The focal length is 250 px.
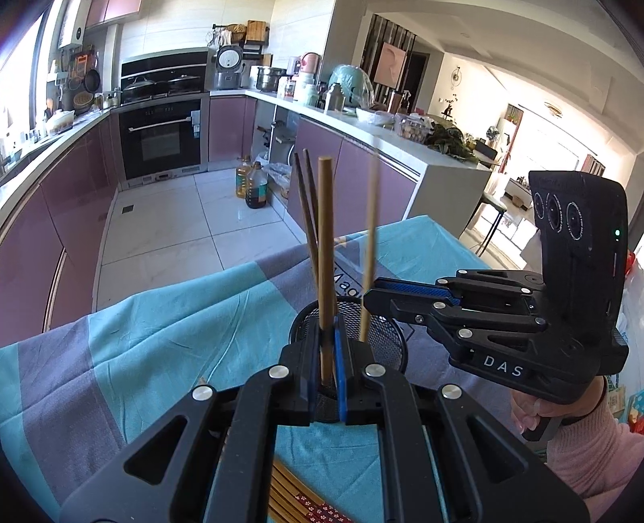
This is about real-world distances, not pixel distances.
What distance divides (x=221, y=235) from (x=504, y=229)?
3.941 metres

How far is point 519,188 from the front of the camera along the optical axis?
3.281m

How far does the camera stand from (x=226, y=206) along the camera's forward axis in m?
1.691

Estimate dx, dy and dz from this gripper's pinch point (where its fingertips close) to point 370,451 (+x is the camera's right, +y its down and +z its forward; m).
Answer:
(0.048, 0.159, 0.064)

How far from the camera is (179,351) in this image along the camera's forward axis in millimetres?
226

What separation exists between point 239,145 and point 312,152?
1271mm

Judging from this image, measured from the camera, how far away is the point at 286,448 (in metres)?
0.186

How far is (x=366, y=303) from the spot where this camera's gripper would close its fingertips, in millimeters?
50

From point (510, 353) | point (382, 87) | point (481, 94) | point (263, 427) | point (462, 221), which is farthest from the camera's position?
point (481, 94)

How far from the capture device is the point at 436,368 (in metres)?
0.278

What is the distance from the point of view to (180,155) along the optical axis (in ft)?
5.848

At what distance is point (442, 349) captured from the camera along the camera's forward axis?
0.300 metres

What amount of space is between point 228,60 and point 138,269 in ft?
6.512

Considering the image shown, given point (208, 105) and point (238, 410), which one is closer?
point (238, 410)

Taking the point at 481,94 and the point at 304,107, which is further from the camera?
the point at 481,94

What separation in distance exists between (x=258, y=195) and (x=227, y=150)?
0.770 meters

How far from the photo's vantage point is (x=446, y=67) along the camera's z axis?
9.473 feet

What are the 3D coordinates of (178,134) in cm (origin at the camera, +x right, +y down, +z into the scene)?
(-123.4, -106.7, 163.7)

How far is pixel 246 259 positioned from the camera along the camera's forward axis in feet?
4.432

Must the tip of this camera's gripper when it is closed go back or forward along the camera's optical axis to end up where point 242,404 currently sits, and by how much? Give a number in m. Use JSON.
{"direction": "back", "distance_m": 0.070}

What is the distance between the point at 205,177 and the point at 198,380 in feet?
7.125

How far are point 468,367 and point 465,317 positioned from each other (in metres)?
0.034

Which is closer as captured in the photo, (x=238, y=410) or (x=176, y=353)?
(x=238, y=410)

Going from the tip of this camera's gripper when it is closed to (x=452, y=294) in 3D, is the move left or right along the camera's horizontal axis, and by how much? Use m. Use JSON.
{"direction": "right", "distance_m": 0.094}

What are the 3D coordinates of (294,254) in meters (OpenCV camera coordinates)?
(-0.045, -0.009, 0.372)

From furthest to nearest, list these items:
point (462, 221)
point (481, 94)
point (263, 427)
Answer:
point (481, 94) → point (462, 221) → point (263, 427)

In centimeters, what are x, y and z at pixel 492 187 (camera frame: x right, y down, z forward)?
(322.1, -140.8, 379.9)
